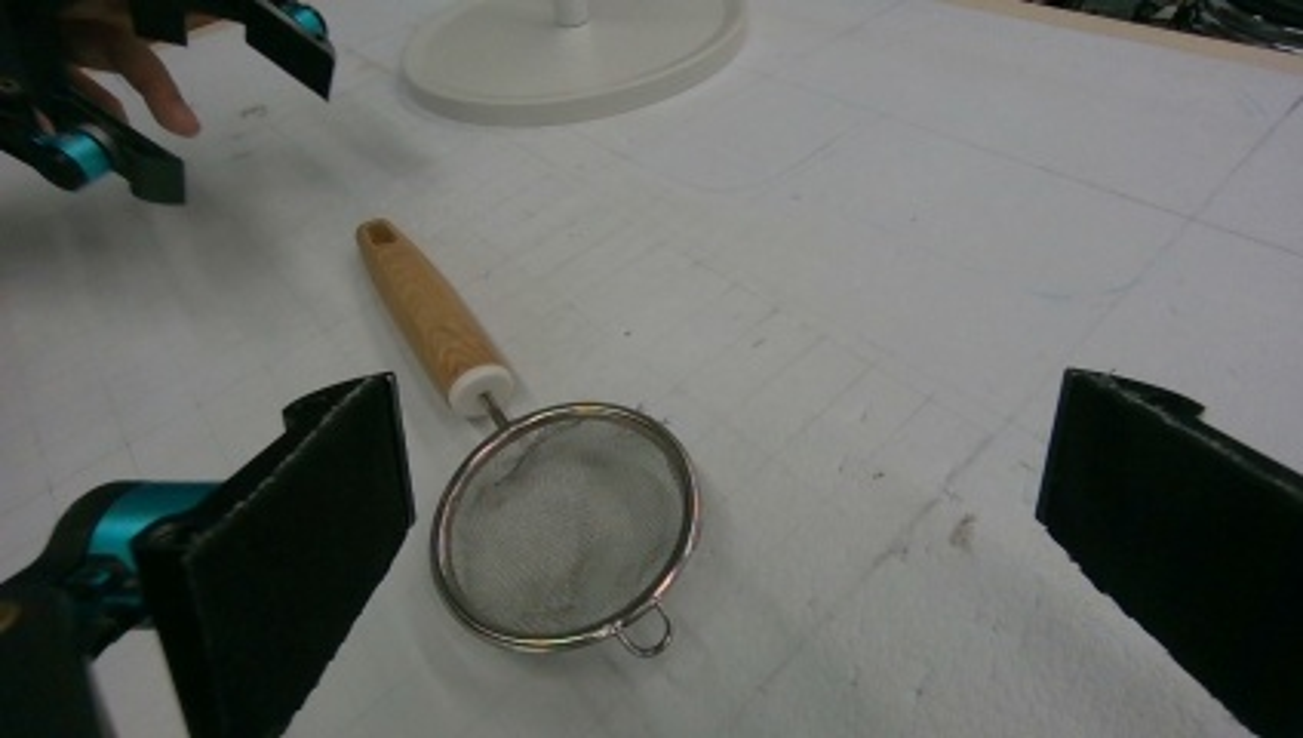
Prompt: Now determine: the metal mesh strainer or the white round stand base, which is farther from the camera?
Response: white round stand base

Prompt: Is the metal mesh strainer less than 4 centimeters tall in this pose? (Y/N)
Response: Y.

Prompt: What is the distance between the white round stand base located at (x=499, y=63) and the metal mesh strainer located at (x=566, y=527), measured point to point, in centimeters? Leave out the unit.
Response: 29.6

